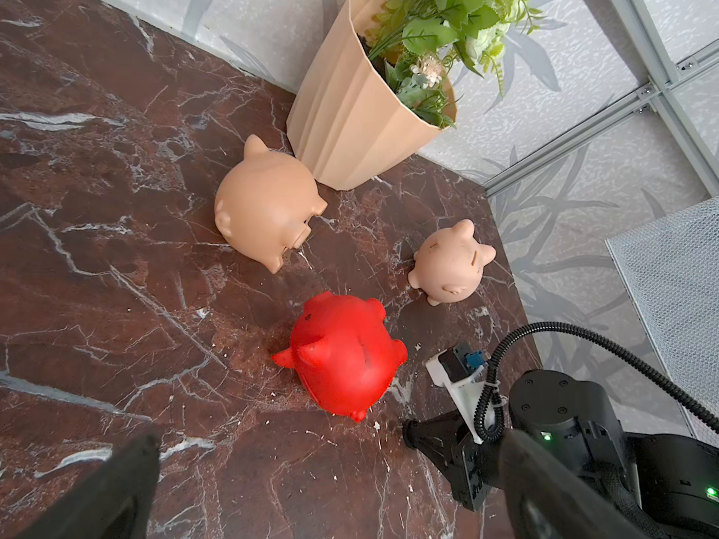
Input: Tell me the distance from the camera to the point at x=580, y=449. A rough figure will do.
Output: Roughly 30 centimeters.
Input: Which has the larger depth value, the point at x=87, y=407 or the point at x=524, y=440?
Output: The point at x=87, y=407.
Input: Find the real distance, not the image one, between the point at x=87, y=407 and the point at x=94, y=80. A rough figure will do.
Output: Roughly 32 centimeters.
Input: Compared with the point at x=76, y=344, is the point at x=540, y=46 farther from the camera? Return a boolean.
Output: True
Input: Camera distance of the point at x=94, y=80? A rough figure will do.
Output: Roughly 34 centimeters.
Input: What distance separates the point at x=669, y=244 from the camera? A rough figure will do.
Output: Roughly 71 centimeters.
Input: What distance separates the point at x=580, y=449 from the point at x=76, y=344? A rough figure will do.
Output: Roughly 41 centimeters.
